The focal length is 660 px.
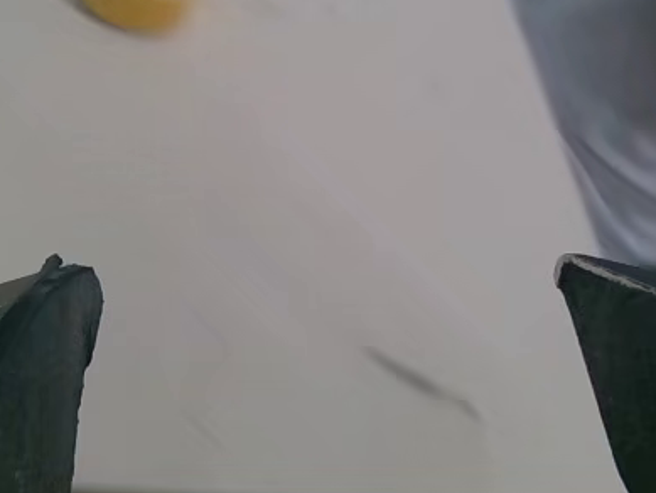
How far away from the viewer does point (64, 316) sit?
8.6 centimetres

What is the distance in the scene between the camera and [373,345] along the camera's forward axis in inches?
8.06

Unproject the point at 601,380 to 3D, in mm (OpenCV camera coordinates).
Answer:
(37, 18, 93)

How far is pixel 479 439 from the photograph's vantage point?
0.200 meters

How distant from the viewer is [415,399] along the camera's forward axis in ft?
0.658

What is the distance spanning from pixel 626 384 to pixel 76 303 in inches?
2.92

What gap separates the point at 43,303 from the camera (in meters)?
0.079

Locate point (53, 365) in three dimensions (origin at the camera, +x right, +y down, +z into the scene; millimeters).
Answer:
(-34, 15, 80)

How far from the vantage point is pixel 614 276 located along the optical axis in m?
0.089

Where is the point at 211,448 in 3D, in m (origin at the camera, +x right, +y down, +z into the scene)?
(-0.029, 0.050, 0.165)

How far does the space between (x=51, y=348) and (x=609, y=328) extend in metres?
0.072

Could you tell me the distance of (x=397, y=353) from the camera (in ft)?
0.678

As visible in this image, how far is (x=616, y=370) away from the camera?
0.089 meters

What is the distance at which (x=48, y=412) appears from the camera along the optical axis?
0.078 m
